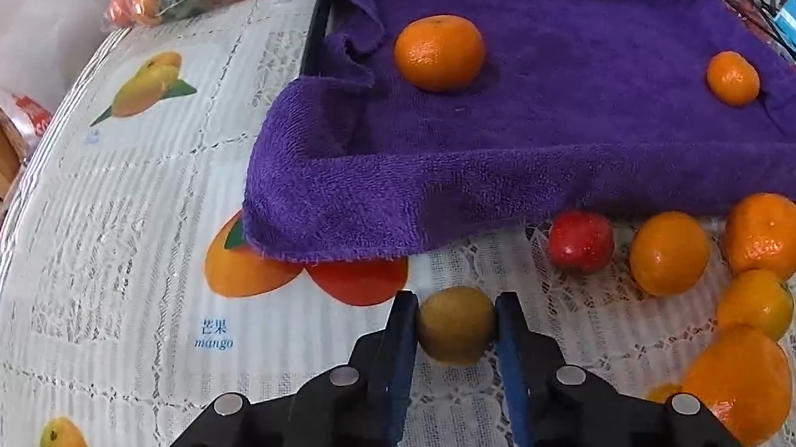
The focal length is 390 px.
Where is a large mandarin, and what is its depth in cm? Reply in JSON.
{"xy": [439, 53], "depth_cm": 16.0}
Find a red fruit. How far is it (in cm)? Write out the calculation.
Location: (580, 241)
Opposite edges: (577, 273), (585, 211)
Size in pixels = sqrt((585 - 577)**2 + (273 - 211)**2) = 63 px
Real size ~ 2.2 cm
Distance = focal length * real size / size in pixels = 390 * 2.2 / 63 = 13.6 cm
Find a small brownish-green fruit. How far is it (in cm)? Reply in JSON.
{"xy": [455, 327], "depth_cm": 10.7}
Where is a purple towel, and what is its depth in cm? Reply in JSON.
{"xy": [524, 121], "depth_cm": 17.6}
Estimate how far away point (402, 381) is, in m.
0.087
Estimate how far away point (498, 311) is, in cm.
11.1
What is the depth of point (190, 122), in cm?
16.6
